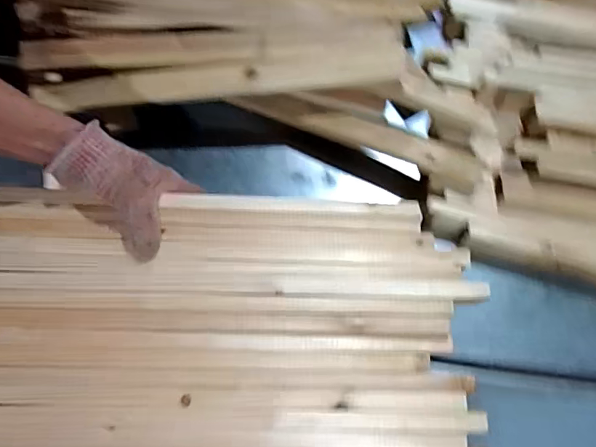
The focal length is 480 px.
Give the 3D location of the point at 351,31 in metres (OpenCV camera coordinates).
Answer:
(0.071, -0.258, 0.642)

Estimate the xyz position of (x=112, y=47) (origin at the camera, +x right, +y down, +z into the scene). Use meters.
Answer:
(-0.242, -0.230, 0.625)

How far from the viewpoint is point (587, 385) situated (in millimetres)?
568

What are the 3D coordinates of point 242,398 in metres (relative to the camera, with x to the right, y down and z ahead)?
(-0.050, 0.156, 0.433)

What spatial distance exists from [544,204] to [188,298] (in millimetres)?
441

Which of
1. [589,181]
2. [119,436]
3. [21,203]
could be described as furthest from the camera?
[589,181]

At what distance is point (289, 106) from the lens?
65.0cm

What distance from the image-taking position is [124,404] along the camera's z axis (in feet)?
1.402

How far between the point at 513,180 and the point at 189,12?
0.469 m

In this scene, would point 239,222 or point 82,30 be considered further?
point 82,30

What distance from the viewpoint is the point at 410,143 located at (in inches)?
24.03

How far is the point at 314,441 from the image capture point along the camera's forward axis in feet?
1.391

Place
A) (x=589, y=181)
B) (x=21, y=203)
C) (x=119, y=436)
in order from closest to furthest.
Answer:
(x=119, y=436) < (x=21, y=203) < (x=589, y=181)

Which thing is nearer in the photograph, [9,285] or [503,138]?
[9,285]

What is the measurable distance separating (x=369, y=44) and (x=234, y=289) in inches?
14.93

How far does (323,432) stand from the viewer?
1.399 ft

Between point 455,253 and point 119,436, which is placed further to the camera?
point 455,253

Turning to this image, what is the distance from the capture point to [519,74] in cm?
63.7

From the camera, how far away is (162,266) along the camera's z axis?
0.461 meters

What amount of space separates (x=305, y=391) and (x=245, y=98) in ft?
1.280

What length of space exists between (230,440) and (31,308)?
8.56 inches

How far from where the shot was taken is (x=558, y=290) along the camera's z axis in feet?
1.946

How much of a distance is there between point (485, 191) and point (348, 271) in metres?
0.245
